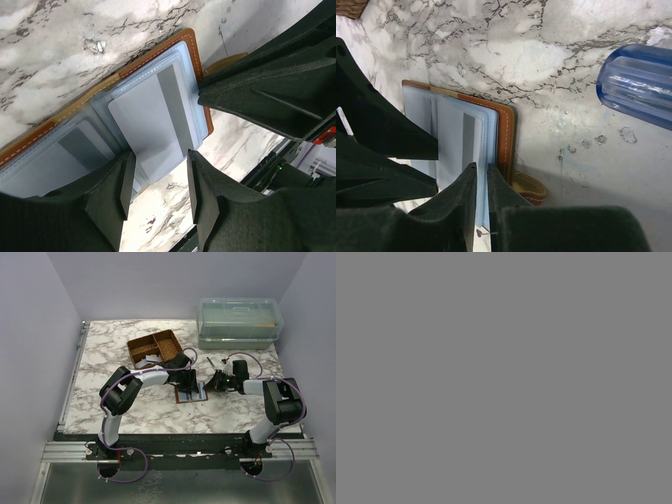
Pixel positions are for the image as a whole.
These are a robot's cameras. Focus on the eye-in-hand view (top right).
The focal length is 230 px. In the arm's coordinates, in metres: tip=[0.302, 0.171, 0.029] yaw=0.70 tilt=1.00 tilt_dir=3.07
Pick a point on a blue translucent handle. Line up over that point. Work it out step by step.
Blue translucent handle: pixel (638, 86)
Going straight down, the gripper lands at: (487, 166)
Gap right in the picture ≈ 0.086 m
Gap up in the picture ≈ 0.053 m
Picture right, in the arm's axes = (cos(yaw), sin(yaw)) = (cos(0.70), sin(0.70)) = (0.765, 0.644)
Picture up, in the arm's axes = (-sin(yaw), cos(yaw)) = (-0.644, 0.765)
Move = gap right * picture right + gap up * picture up = 0.086 * (0.765, 0.644) + 0.053 * (-0.644, 0.765) = (0.032, 0.096) m
Goal = tip + move = (0.302, 0.171) + (0.032, 0.096) = (0.334, 0.267) m
Length of the move = sqrt(0.032^2 + 0.096^2) = 0.101 m
Lined up before moving (within 0.02 m)? 0.101 >= 0.02, so no
